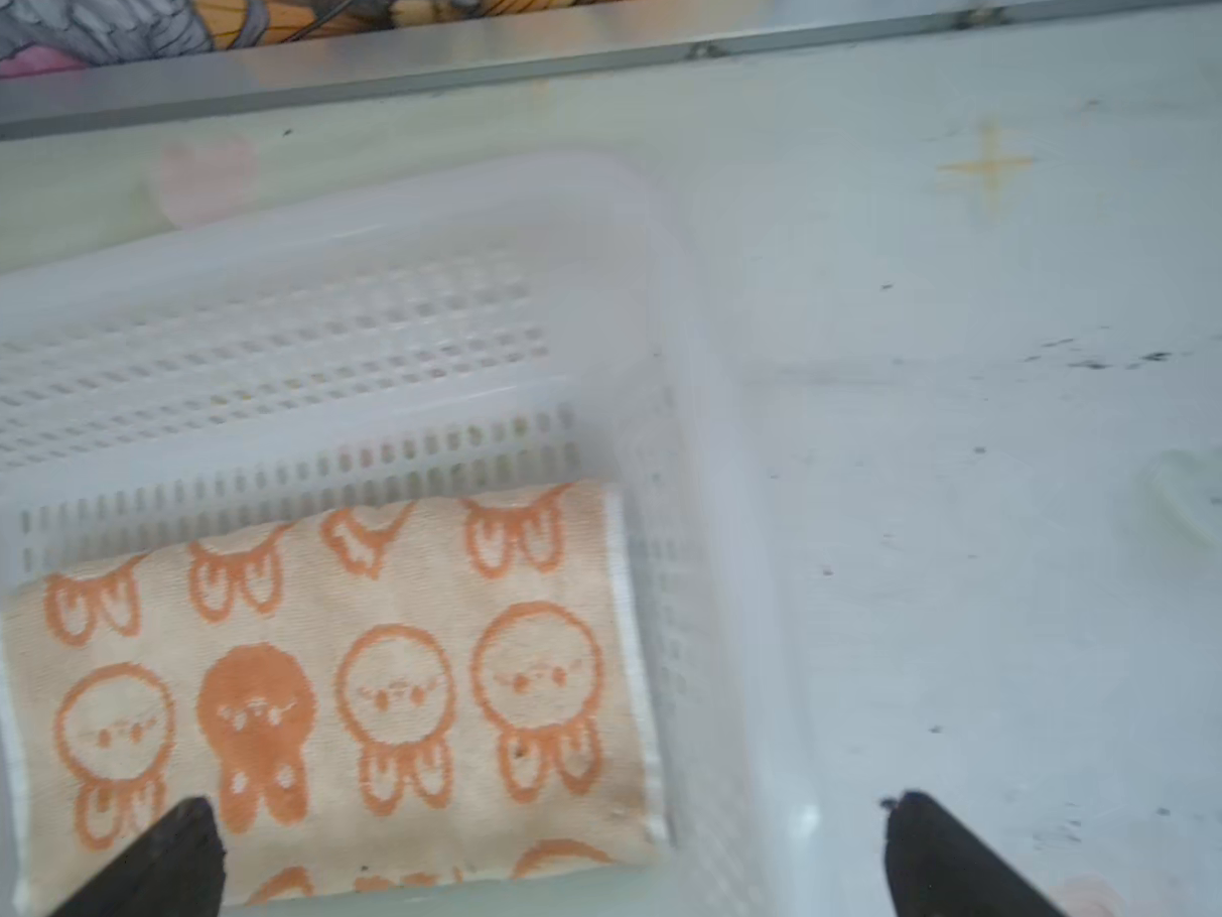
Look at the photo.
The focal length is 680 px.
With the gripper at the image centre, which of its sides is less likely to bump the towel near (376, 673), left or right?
right
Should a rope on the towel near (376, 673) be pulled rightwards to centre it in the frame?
yes
